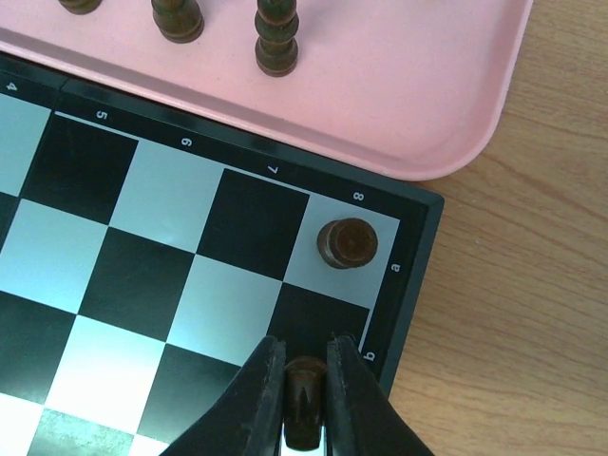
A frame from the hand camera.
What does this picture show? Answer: It shows a black gripper holding a dark game piece over a chessboard, next to a pink tray with more pieces in it.
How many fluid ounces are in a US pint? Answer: There are 16 US fluid ounces in a US pint.
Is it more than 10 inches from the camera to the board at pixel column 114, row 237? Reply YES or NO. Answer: NO
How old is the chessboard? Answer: The photo doesn't show how old the chessboard is.
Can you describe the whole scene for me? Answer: A chessboard with dark and pale squares sits on a wooden surface, seen from above, with one brown piece standing on a corner square. A pink tray holding a few more dark pieces is beside it at the top. At the bottom, a black gripper holds a dark, shiny piece over the board.
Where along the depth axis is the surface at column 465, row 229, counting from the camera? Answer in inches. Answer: 5.8 inches
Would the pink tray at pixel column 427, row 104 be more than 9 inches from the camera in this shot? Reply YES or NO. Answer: NO
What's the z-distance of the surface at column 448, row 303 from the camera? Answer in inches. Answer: 5.8 inches
